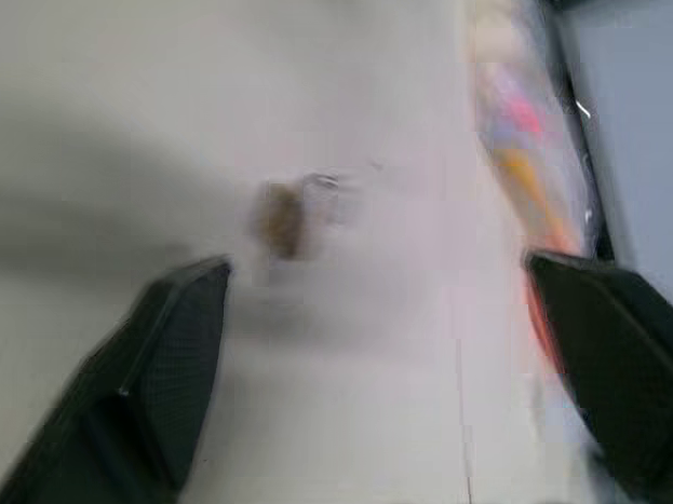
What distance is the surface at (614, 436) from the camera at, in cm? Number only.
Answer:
7.2
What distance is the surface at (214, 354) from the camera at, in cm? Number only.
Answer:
8.6
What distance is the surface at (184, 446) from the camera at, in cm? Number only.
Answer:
7.0
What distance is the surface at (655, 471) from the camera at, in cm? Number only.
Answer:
6.5
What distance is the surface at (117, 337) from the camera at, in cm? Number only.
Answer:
6.3
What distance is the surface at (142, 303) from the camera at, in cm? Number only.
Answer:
6.9
